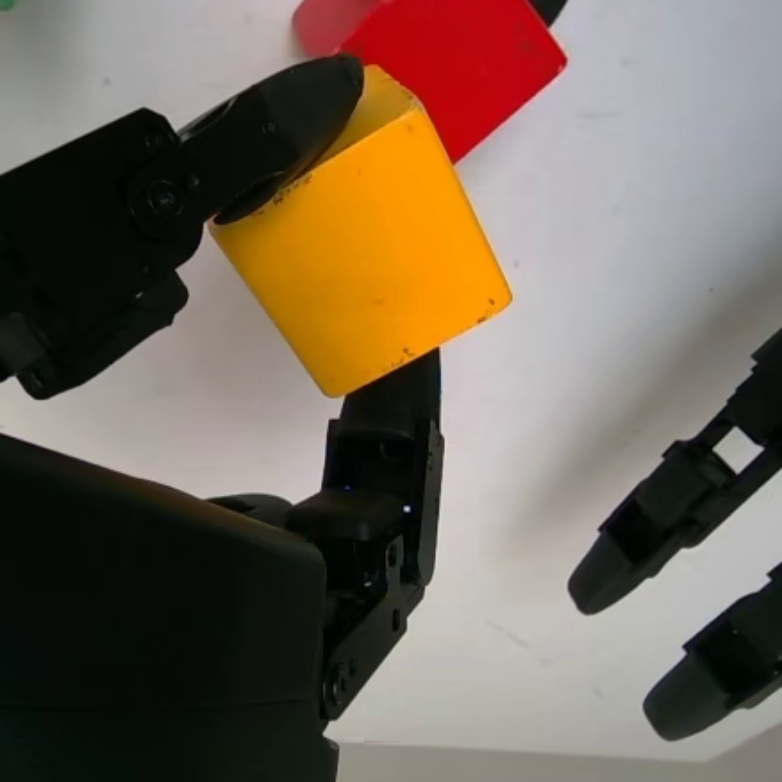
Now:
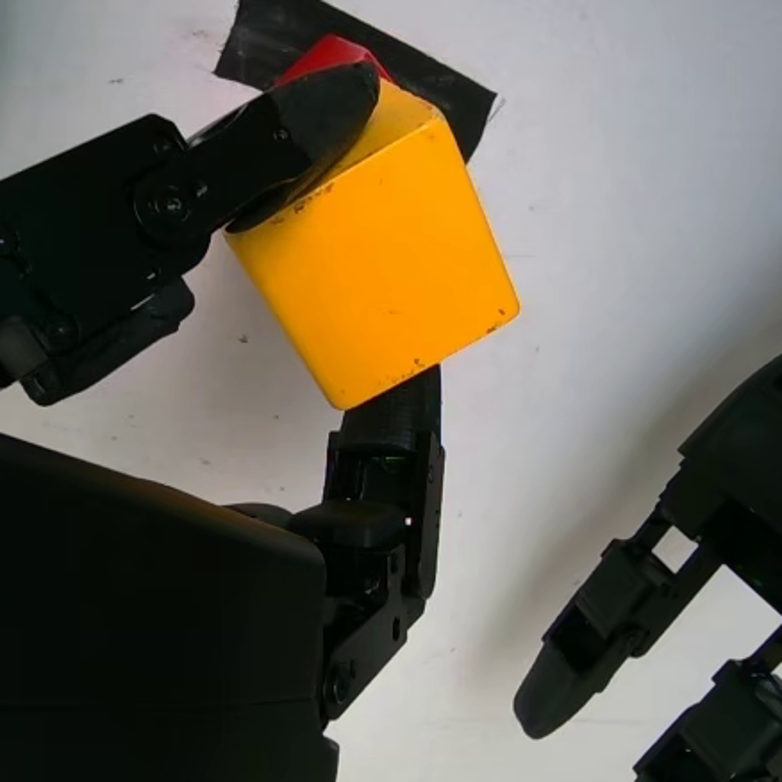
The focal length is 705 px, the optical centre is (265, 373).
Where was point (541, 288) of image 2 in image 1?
[632, 154]
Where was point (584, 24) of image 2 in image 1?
out of view
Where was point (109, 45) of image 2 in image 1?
out of view
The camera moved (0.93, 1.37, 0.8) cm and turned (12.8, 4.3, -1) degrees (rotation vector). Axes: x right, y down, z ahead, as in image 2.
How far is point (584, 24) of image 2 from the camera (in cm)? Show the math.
Same point in image 1: out of view, so can't triangulate
Estimated depth: about 21.5 cm
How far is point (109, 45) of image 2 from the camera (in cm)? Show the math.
Same point in image 1: out of view, so can't triangulate
Estimated depth: about 20.1 cm
